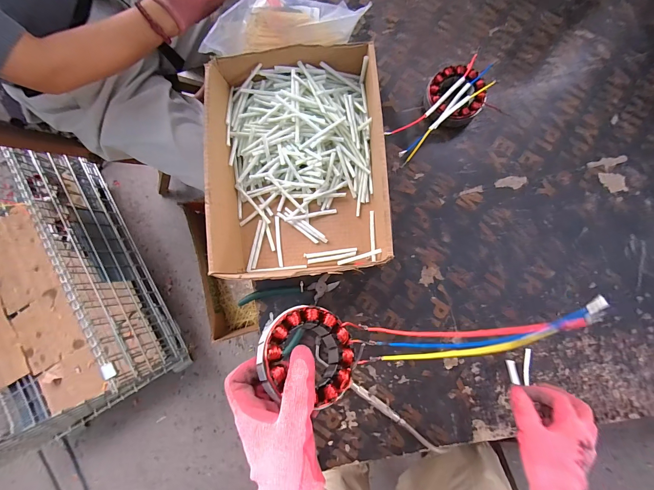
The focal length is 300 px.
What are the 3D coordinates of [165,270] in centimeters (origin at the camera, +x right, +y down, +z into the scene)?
(-59.2, 9.2, 109.7)

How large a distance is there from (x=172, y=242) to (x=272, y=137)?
2.673 ft

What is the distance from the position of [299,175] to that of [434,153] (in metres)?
0.22

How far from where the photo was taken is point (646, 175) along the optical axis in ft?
1.48

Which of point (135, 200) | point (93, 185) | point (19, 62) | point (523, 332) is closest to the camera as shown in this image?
point (523, 332)

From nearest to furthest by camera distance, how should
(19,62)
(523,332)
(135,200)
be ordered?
1. (523,332)
2. (19,62)
3. (135,200)

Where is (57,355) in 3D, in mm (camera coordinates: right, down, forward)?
(-867, 355, 963)

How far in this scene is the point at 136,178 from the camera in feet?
3.67

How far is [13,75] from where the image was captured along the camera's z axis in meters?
0.44

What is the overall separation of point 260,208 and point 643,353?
59.5 cm

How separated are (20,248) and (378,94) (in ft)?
4.20

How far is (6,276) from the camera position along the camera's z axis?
3.341 feet

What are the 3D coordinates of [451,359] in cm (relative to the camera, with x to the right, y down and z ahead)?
(18.5, 17.0, 44.3)

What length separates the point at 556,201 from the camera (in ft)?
1.51

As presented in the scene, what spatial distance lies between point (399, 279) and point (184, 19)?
0.54 metres

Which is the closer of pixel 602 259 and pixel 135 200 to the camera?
pixel 602 259

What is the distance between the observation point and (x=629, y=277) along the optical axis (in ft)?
1.43

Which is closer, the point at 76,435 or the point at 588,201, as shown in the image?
the point at 588,201

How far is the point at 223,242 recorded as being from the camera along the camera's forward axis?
420 mm

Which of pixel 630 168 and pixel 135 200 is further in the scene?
pixel 135 200

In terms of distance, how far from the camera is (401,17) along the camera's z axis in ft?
1.69

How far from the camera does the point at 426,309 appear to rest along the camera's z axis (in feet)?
1.49

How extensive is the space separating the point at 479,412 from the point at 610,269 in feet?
0.94
